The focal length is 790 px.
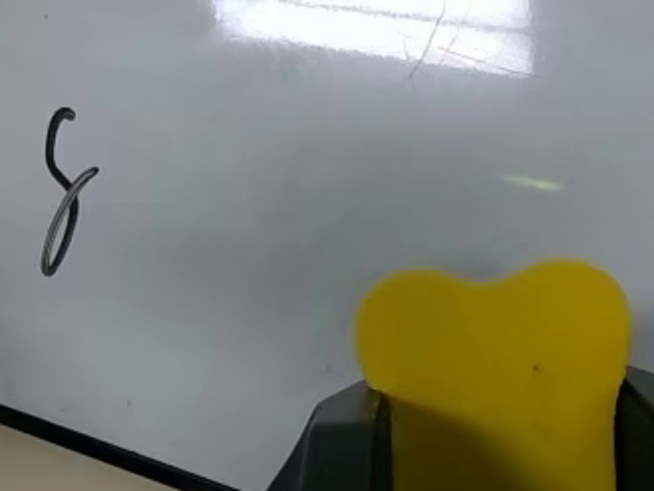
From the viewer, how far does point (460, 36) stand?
154mm

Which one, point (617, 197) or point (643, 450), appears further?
point (617, 197)

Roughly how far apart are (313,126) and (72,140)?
6.3 centimetres

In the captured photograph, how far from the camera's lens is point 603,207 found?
5.68 inches

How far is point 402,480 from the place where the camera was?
0.285ft

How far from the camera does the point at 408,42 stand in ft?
0.520

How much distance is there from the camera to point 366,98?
0.536 ft

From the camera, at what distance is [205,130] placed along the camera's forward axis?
0.180 meters

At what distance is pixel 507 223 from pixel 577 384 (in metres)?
0.072

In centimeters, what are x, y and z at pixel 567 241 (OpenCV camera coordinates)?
(4.6, -0.1, 14.8)

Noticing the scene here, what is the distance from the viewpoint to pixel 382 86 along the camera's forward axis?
16.2cm

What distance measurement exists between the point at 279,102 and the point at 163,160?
3.2cm

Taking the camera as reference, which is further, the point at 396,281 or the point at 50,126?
the point at 50,126

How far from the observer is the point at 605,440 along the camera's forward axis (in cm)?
8.2

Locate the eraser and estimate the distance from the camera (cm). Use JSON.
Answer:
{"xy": [493, 450], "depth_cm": 8.4}

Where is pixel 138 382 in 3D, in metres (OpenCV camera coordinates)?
(-0.046, 0.034, 0.196)

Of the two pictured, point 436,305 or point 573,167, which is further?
point 573,167

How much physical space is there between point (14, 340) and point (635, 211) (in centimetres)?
15.5
